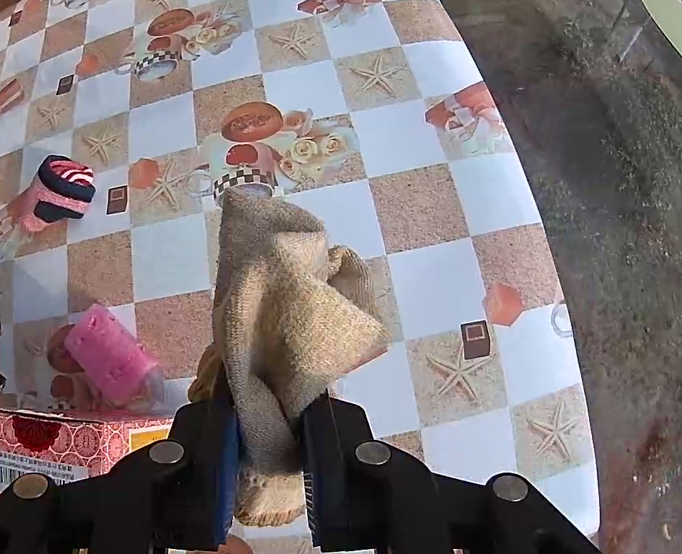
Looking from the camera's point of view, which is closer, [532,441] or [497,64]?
[532,441]

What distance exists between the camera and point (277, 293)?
102 mm

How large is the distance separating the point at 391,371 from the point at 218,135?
234 millimetres

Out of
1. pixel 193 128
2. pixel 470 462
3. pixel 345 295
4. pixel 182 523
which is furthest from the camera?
pixel 193 128

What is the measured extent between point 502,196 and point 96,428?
30.7cm

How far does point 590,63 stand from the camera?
1.204m

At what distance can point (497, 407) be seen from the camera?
0.289 m

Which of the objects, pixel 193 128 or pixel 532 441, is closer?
pixel 532 441

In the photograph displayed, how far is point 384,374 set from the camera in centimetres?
30.0

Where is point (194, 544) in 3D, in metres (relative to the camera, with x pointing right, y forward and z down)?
(-0.022, 0.060, 0.044)

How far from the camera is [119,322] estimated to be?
0.313 metres

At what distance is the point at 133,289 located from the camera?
0.320m

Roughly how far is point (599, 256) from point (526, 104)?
1.593ft

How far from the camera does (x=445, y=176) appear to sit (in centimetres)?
33.2

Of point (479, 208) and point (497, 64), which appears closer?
point (479, 208)

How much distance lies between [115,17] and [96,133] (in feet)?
0.541

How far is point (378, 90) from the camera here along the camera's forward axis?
0.354 metres

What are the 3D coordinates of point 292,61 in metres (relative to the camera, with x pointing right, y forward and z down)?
(-0.039, 0.365, -0.193)

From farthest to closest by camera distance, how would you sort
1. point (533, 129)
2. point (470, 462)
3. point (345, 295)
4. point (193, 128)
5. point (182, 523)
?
point (533, 129), point (193, 128), point (470, 462), point (345, 295), point (182, 523)

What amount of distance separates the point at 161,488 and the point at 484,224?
29.9 centimetres

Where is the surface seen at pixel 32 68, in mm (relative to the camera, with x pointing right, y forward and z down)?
(-351, 383, -242)

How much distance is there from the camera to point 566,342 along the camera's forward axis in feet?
0.979

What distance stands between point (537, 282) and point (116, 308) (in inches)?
12.70
